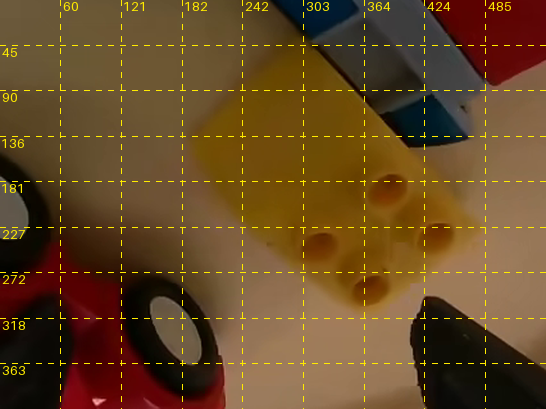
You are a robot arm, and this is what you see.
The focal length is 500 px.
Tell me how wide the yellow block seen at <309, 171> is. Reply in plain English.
The span of the yellow block seen at <309, 171> from edge to edge is 3.1 cm.
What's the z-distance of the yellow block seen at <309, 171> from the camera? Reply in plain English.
Along the camera's viewing axis, the yellow block seen at <309, 171> is 9.3 cm out.
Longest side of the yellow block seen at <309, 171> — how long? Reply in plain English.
Physically, the yellow block seen at <309, 171> is about 5.2 cm in length.
